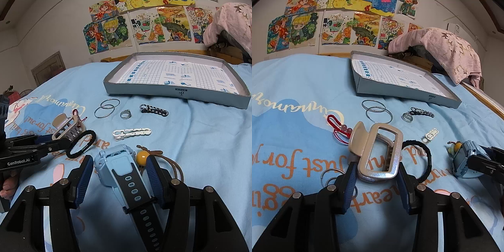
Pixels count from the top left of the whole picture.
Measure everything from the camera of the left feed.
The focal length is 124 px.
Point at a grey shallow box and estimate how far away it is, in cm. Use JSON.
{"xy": [175, 91], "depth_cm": 21.3}
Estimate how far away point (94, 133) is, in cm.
19.0
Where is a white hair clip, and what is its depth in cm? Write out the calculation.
Position in the image: (131, 132)
Opposite edges: (113, 136), (150, 129)
Size in pixels = √((150 - 113)² + (136 - 129)²) = 38 px
Real size ≈ 5.5 cm
Depth = focal length · real size / size in pixels = 124 · 5.5 / 38 = 17.9 cm
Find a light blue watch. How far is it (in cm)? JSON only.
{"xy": [115, 165], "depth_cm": 9.2}
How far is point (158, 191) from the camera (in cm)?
7.1
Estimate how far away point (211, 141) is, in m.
0.122
